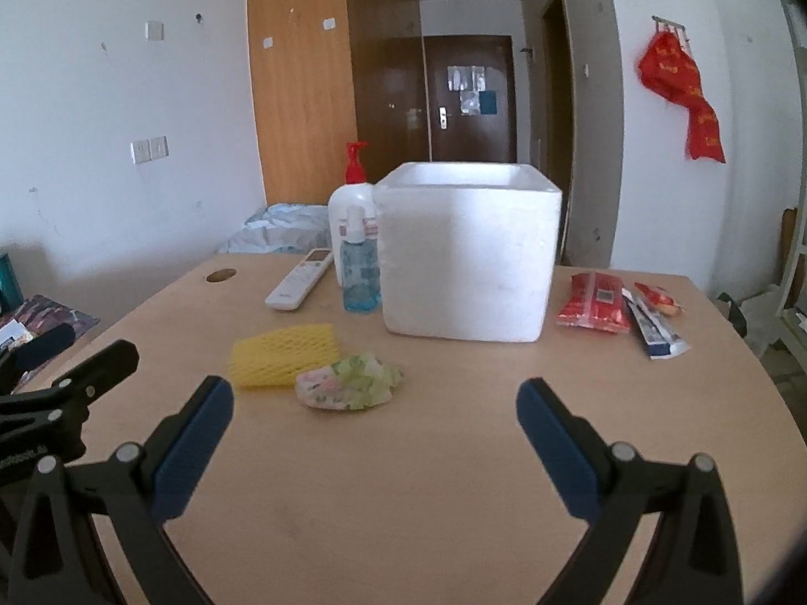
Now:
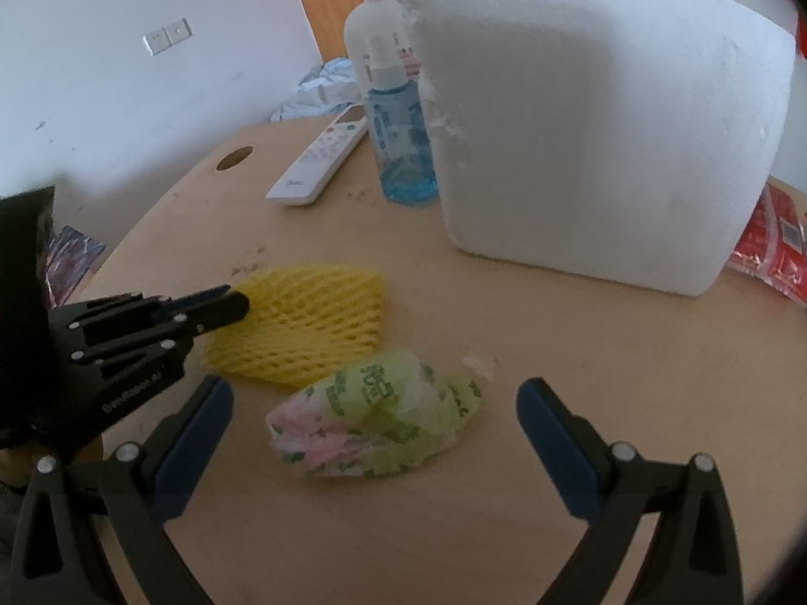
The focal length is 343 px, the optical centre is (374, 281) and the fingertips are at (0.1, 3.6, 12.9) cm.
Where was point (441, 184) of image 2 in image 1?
[383, 294]
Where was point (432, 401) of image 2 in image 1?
[381, 371]
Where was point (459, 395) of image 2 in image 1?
[393, 374]
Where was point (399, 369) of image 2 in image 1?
[364, 356]
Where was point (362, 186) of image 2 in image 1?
[328, 301]
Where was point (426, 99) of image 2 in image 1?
[380, 249]
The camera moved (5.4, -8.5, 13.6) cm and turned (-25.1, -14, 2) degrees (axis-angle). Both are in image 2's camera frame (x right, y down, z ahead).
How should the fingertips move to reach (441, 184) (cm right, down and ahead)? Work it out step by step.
In image 1: (383, 294)
Lens distortion: small
With the camera's turn undone = (383, 294) rotated by (25.1, 14, -2) degrees = (473, 130)
Parallax in y = 130 - 184 = -54 px
Pixels from centre = 130 - 281 = -151 px
Depth = (focal length * move down - pixels from centre * move ahead) / parallax = (343 * (-8.5) - (-151) * 13.6) / (-54) = (-2915.5 - (-2053.6)) / (-54) = -861.9 / (-54) = 16.0 cm
Right of the camera: about 3.3 cm
Down from the camera: about -4.8 cm
From the fingertips = (right, down, depth) - fingertips = (3.3, -4.8, 16.0) - (0.1, 3.6, 12.9) = (3.2, -8.4, 3.1) cm
Would closing now pinch that exact spot? no
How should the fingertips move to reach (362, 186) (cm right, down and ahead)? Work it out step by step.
In image 1: (328, 301)
Lens distortion: small
With the camera's turn undone = (328, 301) rotated by (25.1, 14, -2) degrees = (411, 144)
Parallax in x = 411 - 362 = 49 px
Pixels from centre = 411 - 374 = 37 px
Depth = (focal length * move right - pixels from centre * move ahead) / parallax = (343 * 5.4 - 37 * 13.6) / 49 = (1852.2 - 503.2) / 49 = 1349 / 49 = 27.5 cm
Right of the camera: about -0.9 cm
Down from the camera: about -7.9 cm
From the fingertips = (right, down, depth) - fingertips = (-0.9, -7.9, 27.5) - (0.1, 3.6, 12.9) = (-1.0, -11.5, 14.6) cm
Would closing now pinch that exact spot? no
